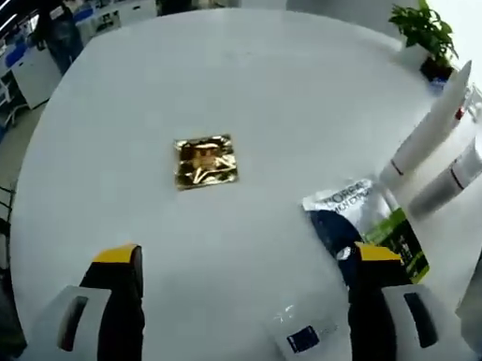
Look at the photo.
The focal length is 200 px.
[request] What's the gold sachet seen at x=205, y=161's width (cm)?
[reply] 6.1 cm
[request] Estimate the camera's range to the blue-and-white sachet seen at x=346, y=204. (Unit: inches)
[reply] 7.0 in
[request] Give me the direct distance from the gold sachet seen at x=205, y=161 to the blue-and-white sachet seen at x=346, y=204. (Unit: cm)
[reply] 15.3 cm
